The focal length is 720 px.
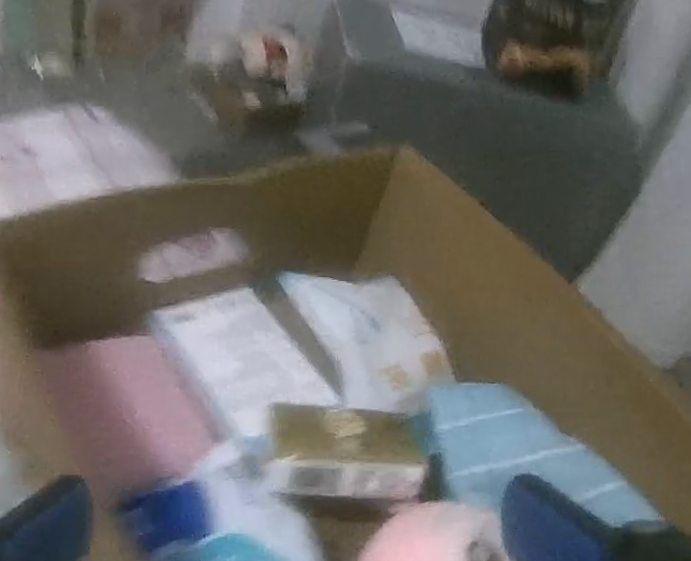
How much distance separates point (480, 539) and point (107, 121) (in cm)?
50.3

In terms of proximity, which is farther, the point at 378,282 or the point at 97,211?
the point at 378,282

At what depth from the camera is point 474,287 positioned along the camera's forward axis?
1.410ft

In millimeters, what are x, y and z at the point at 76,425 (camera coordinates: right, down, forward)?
(-132, 71, 332)

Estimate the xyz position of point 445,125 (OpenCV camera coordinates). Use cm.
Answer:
(15.8, -24.5, 111.4)

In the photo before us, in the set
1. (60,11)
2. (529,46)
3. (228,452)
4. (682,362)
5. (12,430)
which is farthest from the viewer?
(60,11)

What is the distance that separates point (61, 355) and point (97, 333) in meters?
0.028

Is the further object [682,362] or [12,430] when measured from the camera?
[682,362]

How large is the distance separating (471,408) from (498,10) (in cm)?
90.7

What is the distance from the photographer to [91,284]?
36.3 cm

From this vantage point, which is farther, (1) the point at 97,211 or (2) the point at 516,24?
(2) the point at 516,24

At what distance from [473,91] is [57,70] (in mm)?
1061

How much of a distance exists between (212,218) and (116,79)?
4.614 feet

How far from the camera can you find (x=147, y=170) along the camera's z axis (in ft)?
1.874

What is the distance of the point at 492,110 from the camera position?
3.613 ft

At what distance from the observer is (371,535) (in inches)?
13.02

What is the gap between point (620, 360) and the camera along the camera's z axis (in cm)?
36.4

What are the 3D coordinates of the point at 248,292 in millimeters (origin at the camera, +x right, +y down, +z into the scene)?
(-59, 7, 439)

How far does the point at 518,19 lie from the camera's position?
1091 millimetres

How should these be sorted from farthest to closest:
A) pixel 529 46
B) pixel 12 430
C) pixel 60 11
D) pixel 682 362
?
pixel 60 11 → pixel 682 362 → pixel 529 46 → pixel 12 430

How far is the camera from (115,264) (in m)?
0.366

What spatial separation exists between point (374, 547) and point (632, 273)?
1.132 m

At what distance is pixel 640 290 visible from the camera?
1.273m
